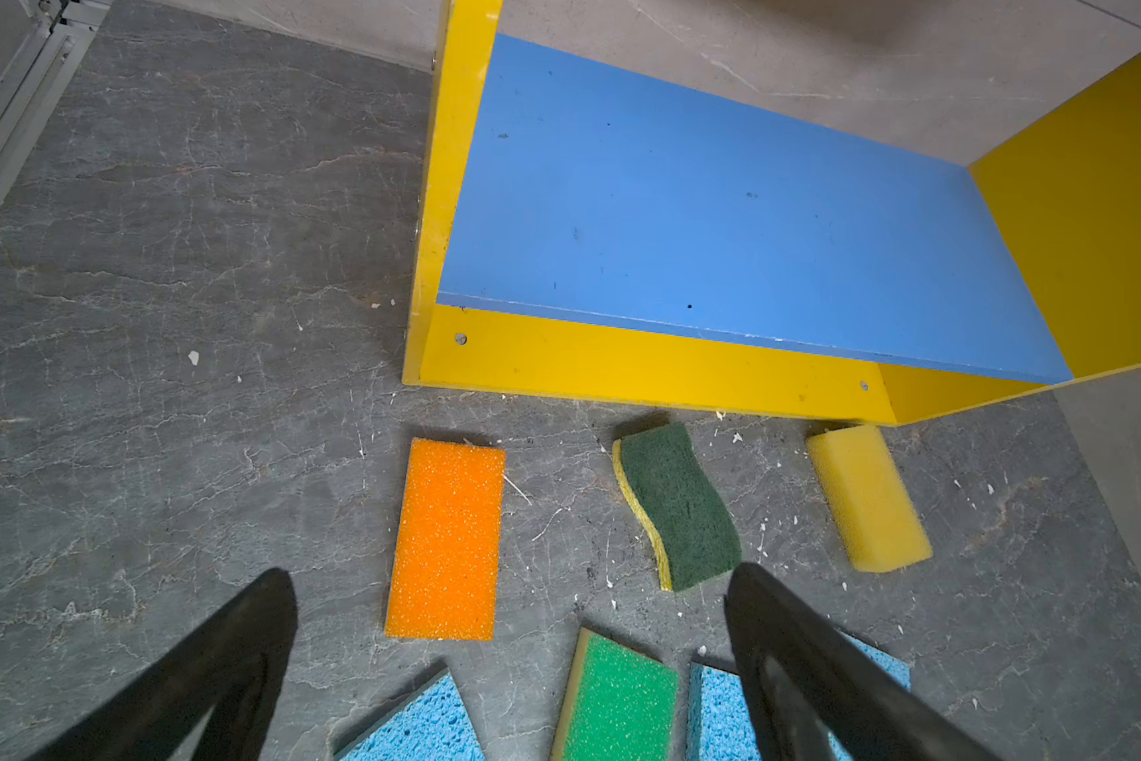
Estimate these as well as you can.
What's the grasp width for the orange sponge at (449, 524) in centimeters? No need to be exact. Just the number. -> 7
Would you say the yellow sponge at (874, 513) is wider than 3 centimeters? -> Yes
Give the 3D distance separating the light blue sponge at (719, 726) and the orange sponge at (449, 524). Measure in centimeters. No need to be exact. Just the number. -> 22
